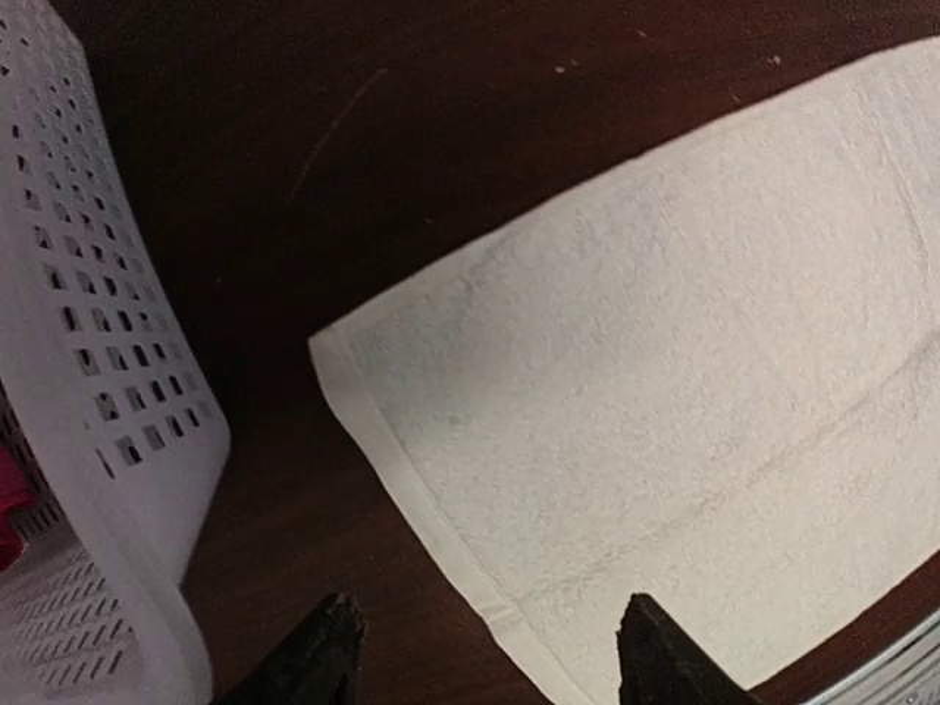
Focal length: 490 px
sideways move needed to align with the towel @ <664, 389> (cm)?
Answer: right: 6.1 cm
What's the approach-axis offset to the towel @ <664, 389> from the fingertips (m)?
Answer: 0.083 m
